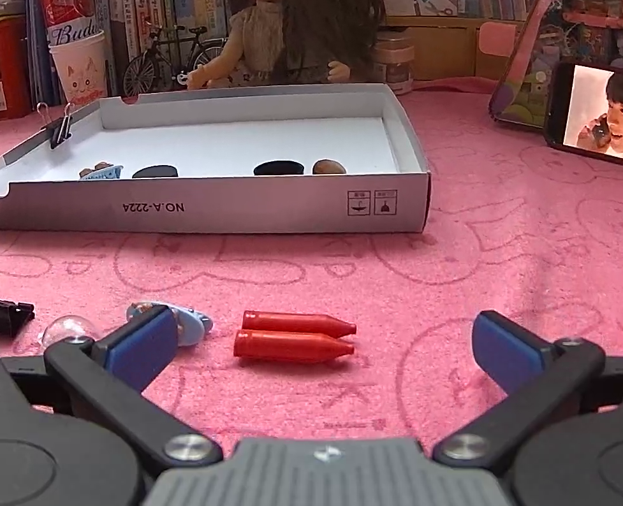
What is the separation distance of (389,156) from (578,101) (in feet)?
0.585

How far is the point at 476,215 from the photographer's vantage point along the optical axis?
0.274 meters

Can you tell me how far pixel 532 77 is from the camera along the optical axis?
1.258ft

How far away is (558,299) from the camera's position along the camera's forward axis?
200mm

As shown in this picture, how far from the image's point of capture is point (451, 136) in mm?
401

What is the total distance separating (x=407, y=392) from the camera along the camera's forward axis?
0.165 metres

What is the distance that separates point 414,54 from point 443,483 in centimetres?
58.1

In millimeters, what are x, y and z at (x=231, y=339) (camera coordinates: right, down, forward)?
(-33, 36, 193)

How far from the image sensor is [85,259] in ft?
0.799

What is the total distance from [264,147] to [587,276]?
270 millimetres

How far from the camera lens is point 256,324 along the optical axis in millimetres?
189

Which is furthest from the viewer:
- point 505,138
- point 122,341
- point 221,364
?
point 505,138

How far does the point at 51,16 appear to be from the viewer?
1.546ft

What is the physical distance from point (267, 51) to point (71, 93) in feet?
0.880

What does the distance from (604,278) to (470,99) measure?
0.369 metres

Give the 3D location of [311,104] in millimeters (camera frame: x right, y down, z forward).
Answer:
(0, -143, 444)

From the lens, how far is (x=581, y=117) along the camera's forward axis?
13.71 inches

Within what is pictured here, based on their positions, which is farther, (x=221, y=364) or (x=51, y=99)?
(x=51, y=99)

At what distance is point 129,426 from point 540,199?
0.290 m

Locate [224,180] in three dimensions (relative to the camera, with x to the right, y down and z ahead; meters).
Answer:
(-0.046, -0.038, 0.246)

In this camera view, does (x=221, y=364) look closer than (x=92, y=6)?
Yes

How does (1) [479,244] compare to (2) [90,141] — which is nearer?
(1) [479,244]

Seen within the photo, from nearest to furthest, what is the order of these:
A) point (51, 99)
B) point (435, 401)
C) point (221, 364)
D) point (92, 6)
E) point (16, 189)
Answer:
point (435, 401), point (221, 364), point (16, 189), point (92, 6), point (51, 99)
